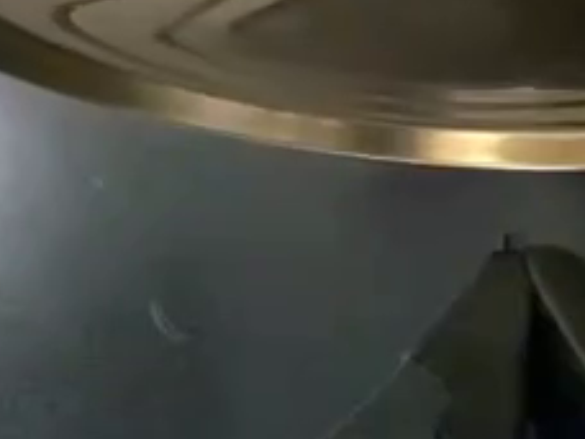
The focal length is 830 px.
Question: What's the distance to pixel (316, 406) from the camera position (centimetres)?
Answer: 11.5 cm

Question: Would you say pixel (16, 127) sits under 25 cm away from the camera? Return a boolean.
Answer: true

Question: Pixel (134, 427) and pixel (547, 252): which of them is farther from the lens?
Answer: pixel (134, 427)

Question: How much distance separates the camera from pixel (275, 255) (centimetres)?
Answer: 11.9 cm

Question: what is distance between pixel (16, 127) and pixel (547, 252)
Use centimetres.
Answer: 8.7 cm

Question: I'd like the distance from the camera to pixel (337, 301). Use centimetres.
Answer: 11.4 cm

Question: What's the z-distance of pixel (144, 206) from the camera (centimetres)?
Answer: 12.9 cm

